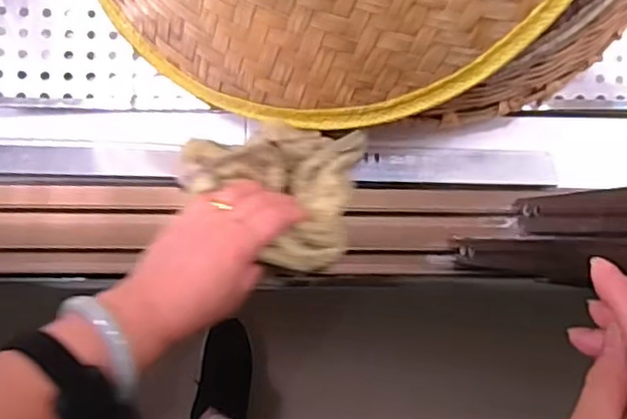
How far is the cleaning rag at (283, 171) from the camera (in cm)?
49.4
